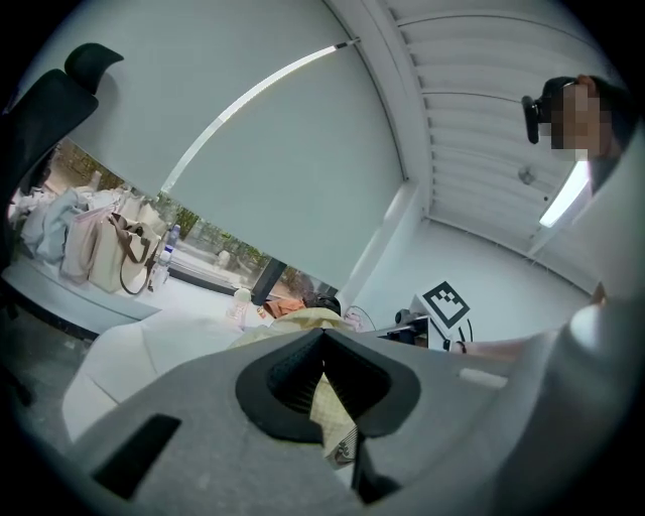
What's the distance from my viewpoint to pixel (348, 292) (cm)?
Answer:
173.1 cm
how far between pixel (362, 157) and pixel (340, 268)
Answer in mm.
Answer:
1107 mm
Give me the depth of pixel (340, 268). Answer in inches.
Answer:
63.2 in
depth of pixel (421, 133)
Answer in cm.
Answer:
123.7 cm
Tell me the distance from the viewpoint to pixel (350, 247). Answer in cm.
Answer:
158.5 cm
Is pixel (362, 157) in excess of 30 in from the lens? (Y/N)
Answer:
Y
